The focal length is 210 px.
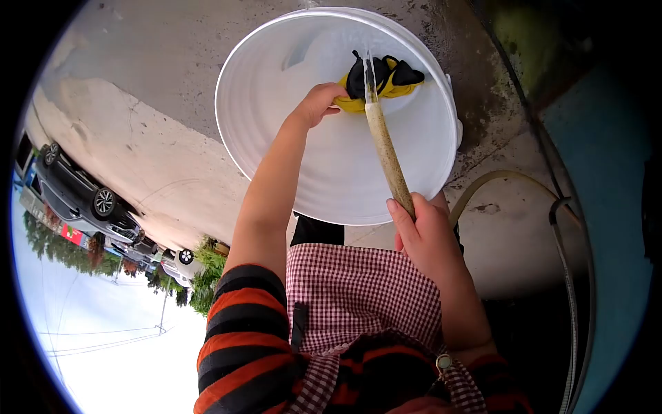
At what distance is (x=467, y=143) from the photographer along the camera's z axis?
50.9 centimetres

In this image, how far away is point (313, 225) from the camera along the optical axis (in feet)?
1.581

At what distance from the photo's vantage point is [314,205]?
0.344m

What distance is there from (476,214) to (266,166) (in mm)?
876

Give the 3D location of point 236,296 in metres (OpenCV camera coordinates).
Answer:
(-0.088, 0.077, 0.164)

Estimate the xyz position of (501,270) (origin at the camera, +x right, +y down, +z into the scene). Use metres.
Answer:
(1.796, 0.639, 1.694)

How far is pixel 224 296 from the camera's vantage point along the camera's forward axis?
0.166 meters

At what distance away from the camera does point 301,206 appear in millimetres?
350

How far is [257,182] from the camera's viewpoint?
0.262m

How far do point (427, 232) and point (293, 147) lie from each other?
213mm

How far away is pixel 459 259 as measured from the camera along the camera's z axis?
19.9 cm

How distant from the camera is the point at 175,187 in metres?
1.530

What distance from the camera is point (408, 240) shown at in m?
0.222

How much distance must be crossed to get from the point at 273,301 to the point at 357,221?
18.5cm

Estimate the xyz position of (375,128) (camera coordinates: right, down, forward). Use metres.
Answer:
(0.045, -0.093, 0.225)

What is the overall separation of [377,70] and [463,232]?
87.7cm
